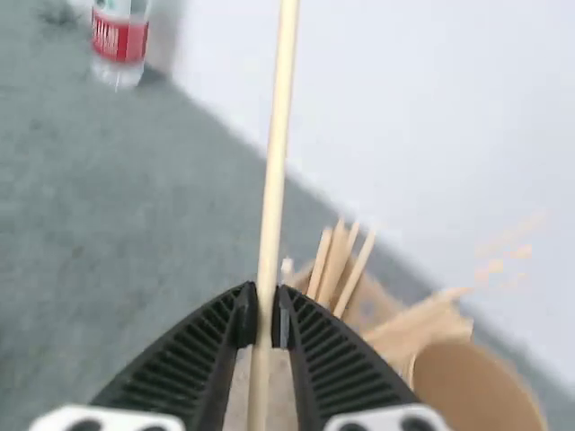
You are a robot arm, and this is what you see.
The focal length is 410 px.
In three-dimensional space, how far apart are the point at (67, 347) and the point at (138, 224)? roughly 13.0 cm
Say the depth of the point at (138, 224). roughly 40.4 cm
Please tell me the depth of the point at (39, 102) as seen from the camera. roughly 46.6 cm
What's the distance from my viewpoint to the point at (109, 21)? roughly 49.1 cm
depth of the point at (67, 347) roughly 31.6 cm
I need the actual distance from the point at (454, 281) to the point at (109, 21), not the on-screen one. roughly 52.7 cm
